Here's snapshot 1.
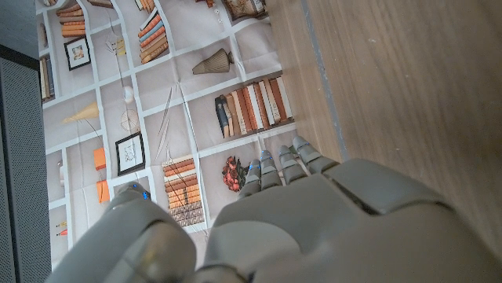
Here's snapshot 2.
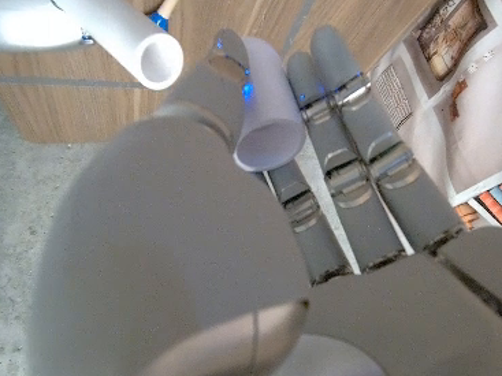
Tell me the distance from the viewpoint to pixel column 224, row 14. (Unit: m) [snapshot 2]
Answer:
0.518
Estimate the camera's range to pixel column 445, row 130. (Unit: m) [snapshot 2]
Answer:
0.570
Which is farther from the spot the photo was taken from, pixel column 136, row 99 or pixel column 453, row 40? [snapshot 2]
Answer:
pixel column 136, row 99
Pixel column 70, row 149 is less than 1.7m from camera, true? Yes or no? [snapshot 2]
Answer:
Yes
